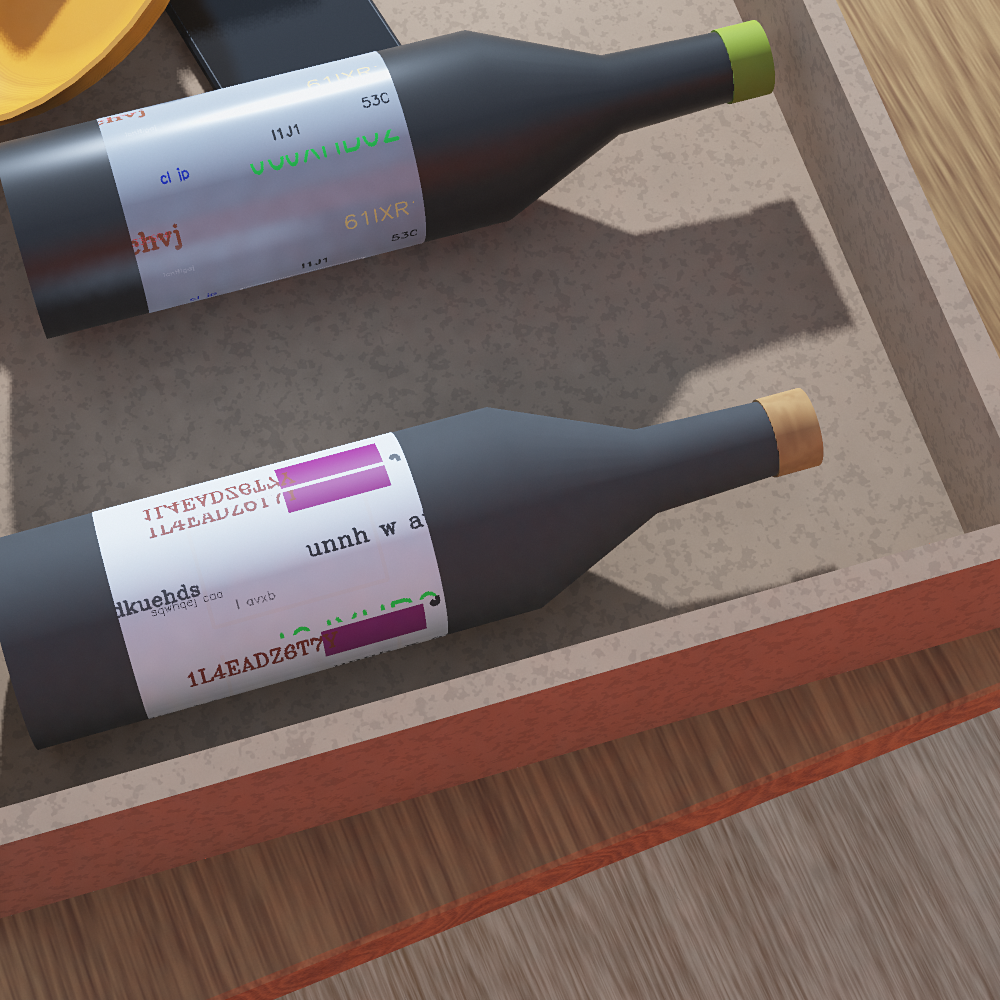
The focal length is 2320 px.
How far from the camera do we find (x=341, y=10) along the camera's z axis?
97.7 cm

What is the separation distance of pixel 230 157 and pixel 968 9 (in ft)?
1.117

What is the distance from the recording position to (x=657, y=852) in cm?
177.0

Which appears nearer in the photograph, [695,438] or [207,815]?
[207,815]

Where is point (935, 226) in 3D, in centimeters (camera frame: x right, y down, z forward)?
(16.1, -10.1, 86.2)

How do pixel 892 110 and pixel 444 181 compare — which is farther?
pixel 892 110

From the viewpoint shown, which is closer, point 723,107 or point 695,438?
point 695,438

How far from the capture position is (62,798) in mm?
762

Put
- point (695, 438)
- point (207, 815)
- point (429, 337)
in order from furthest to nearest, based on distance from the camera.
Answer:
1. point (429, 337)
2. point (695, 438)
3. point (207, 815)

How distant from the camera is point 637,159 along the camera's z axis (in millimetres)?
958

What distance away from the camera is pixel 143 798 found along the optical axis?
30.00 inches

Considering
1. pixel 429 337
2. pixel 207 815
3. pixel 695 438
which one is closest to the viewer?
pixel 207 815

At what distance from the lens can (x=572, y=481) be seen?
82.0 centimetres

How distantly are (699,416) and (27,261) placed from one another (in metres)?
0.253

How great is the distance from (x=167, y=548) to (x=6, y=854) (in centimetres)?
11.6

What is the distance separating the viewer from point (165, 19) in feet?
3.228

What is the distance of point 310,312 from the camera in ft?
3.032

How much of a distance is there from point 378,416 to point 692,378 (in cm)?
12.4

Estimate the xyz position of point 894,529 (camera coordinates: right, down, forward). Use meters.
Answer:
(0.151, 0.011, 0.888)

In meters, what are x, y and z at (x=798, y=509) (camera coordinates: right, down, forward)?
(0.114, 0.004, 0.891)

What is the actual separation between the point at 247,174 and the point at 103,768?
22.4 centimetres

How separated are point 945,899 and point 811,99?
974 mm

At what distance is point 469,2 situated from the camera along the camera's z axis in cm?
99.0
